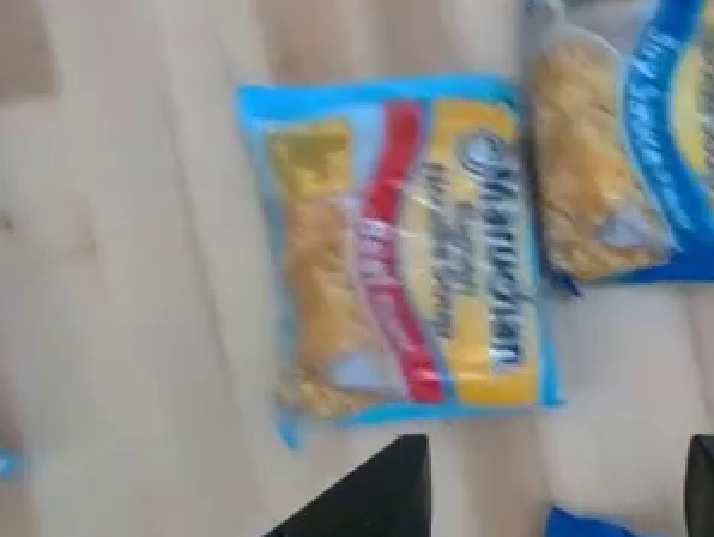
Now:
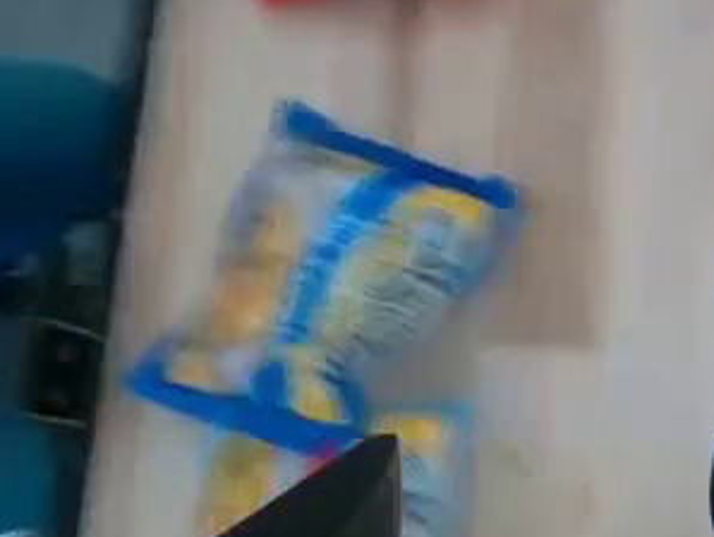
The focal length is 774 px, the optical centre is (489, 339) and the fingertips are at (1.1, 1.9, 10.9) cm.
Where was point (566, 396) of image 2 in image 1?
[32, 146]
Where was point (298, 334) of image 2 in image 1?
out of view
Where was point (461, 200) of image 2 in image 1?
out of view
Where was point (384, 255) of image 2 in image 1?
out of view
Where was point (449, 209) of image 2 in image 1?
out of view
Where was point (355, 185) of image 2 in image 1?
out of view
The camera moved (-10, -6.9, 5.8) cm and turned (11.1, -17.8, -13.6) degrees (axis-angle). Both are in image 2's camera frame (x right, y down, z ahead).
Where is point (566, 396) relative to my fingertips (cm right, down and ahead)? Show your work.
In image 1: (32, 146)
Lens distortion: small
Corrected for the turn = (32, 146) rotated by (-11.1, 17.8, 13.6) degrees = (354, 251)
Disparity in x = 354 - 566 = -212 px
Pixels from centre = 354 - 489 = -135 px
Depth = (focal length × move right - pixels from centre × move ahead) / disparity = (774 × (-10) - (-135) × 5.8) / (-212) = (-7740 - (-783)) / (-212) = -6957 / (-212) = 32.8 cm
Right of the camera = (x - centre x) × depth / focal length = (566 - 489) × 32.8 / 774 = 3.3 cm
Down from the camera = (y - centre y) × depth / focal length = (396 - 339) × 32.8 / 774 = 2.4 cm
From the fingertips = (right, down, depth) - fingertips = (3.3, 2.4, 32.8) - (1.1, 1.9, 10.9) = (2.2, 0.5, 21.9) cm
Between the fingers? no
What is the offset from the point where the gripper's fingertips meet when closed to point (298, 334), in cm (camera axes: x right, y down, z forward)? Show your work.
In image 1: out of view, so can't triangulate
Depth by eye ≈ 31.1 cm
Right of the camera = (x - centre x) × depth / focal length = (298 - 489) × 31.1 / 774 = -7.7 cm
Down from the camera = (y - centre y) × depth / focal length = (334 - 339) × 31.1 / 774 = -0.2 cm
From the fingertips = (right, down, depth) - fingertips = (-7.7, -0.2, 31.1) - (1.1, 1.9, 10.9) = (-8.8, -2.1, 20.2) cm
Between the fingers? no
